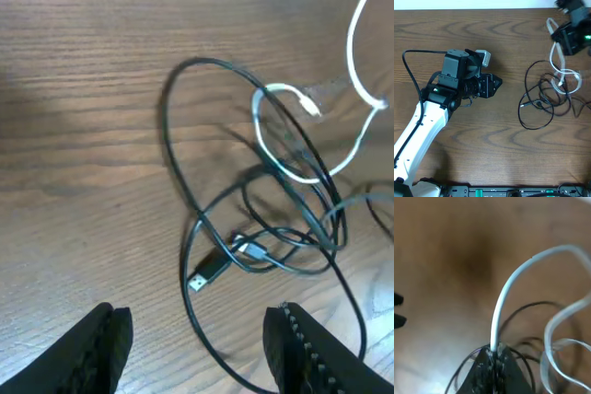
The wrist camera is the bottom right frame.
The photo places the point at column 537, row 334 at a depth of 43 cm.
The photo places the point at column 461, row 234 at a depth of 51 cm.
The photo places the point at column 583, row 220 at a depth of 46 cm.
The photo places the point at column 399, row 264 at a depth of 52 cm.
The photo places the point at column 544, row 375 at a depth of 41 cm.
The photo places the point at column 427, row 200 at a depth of 55 cm.
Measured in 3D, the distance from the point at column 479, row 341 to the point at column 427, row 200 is 40 cm.
